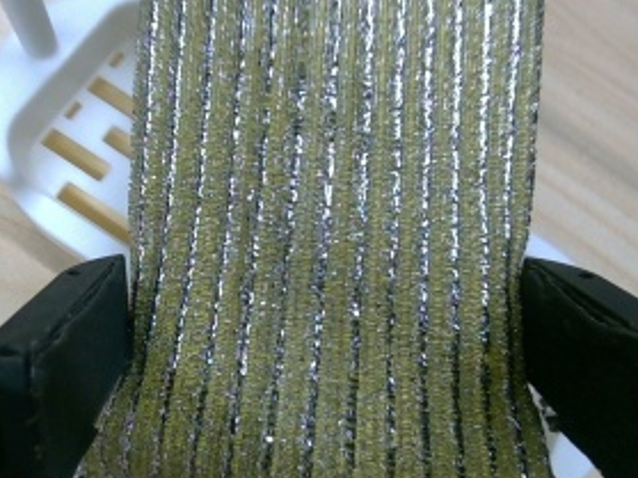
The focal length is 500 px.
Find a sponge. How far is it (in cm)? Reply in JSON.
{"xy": [321, 403], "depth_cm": 8.3}
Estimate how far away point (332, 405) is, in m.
0.083
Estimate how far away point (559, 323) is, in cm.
7.7
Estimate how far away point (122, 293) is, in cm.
8.6
